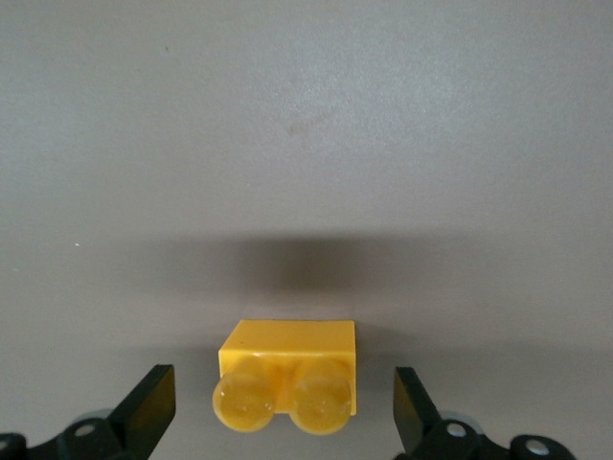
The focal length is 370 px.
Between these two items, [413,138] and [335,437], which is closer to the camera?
[413,138]

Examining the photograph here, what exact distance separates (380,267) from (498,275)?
59 mm

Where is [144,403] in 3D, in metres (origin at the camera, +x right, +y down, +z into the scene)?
(-0.055, 0.056, 0.122)

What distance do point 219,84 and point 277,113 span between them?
3.2 centimetres

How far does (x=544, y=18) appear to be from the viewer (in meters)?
0.17

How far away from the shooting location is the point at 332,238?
19.1 centimetres

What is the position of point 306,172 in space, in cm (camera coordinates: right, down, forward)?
(-0.1, -3.1, 18.7)

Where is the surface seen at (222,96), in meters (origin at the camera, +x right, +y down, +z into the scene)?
(-0.043, -0.069, 0.184)

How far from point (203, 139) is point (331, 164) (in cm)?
6.6

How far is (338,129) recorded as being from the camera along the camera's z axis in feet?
0.60

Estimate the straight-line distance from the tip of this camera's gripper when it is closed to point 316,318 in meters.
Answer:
0.04

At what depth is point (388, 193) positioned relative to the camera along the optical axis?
18.5cm

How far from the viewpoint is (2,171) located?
200mm

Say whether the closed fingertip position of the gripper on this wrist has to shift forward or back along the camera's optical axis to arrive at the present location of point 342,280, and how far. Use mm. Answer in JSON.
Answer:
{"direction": "forward", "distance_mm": 30}

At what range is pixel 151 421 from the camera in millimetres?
129

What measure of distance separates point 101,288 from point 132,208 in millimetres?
50

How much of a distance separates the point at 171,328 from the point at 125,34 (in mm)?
154

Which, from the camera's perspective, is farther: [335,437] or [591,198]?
[335,437]

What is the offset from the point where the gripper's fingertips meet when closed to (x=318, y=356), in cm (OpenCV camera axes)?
(1.4, -0.8, 0.1)

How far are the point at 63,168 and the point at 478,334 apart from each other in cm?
23.6

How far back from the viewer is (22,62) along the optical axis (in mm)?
190

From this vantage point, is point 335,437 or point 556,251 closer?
point 556,251

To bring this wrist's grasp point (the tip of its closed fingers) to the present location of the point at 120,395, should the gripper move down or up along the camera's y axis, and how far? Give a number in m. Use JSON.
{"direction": "down", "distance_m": 0.032}

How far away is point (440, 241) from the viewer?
186 millimetres

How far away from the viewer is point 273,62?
0.18m
